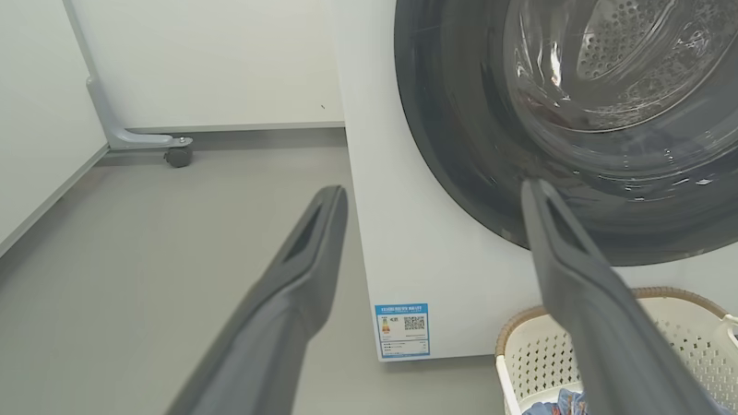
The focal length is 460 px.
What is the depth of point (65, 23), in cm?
93.3
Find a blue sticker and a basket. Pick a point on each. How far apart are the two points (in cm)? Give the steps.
Blue sticker: at (401, 318), depth ~ 57.2 cm
Basket: at (696, 326), depth ~ 55.6 cm
Difference in the image plane ~ 36.8 cm
Depth difference = 57.2 - 55.6 = 1.6 cm
Distance = sqrt(difference in the image plane**2 + depth difference**2) = sqrt(36.8**2 + 1.6**2) = 36.8 cm
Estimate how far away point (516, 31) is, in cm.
42.6
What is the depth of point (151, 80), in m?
1.03
